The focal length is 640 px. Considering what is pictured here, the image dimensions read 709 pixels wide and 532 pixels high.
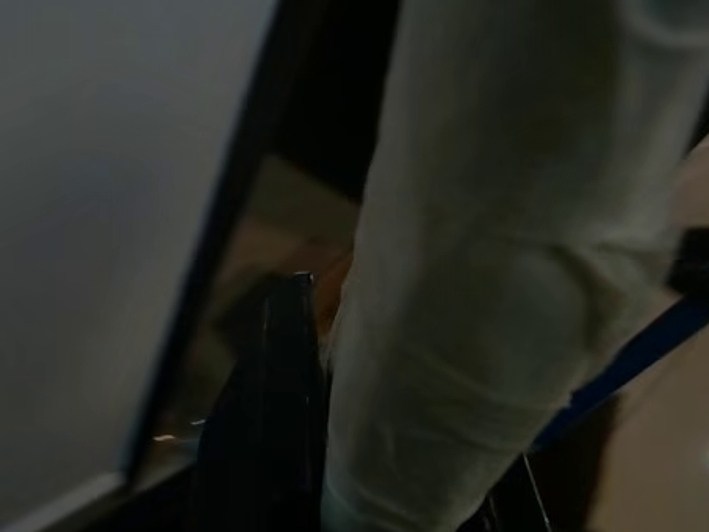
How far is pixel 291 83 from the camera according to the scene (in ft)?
1.31

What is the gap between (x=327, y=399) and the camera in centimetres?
7.3

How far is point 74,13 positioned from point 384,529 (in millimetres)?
282

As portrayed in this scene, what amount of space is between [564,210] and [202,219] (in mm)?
416

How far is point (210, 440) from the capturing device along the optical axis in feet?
0.23

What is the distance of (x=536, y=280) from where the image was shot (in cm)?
5.5

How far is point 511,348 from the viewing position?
5.7 centimetres

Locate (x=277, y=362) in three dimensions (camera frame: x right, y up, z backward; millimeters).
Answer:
(-9, -11, -76)

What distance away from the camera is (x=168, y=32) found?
0.32 meters

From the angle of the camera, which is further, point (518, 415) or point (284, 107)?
point (284, 107)

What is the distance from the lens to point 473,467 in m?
0.06

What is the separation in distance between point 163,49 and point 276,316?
282mm

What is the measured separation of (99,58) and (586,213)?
302 mm

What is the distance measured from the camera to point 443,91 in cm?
5.1

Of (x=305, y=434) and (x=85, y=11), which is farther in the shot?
(x=85, y=11)

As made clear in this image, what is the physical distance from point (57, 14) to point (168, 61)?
6.9cm

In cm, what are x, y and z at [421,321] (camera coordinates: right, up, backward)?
(0.6, -0.5, -5.8)

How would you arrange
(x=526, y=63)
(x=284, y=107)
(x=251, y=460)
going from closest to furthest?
(x=526, y=63) → (x=251, y=460) → (x=284, y=107)

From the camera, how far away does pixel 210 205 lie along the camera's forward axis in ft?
1.45

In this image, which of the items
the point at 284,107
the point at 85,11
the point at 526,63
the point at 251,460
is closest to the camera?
the point at 526,63

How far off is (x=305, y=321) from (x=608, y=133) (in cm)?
4.5

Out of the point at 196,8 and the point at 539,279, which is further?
the point at 196,8

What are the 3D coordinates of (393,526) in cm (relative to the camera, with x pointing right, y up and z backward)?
(0.4, -2.5, -6.4)
